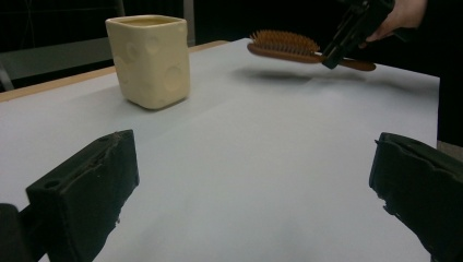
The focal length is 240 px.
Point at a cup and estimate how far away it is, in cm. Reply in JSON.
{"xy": [146, 36], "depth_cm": 27.2}
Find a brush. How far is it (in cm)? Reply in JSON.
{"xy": [280, 45], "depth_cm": 42.5}
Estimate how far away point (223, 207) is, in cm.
19.8
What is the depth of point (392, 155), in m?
0.08
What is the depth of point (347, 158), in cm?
25.9
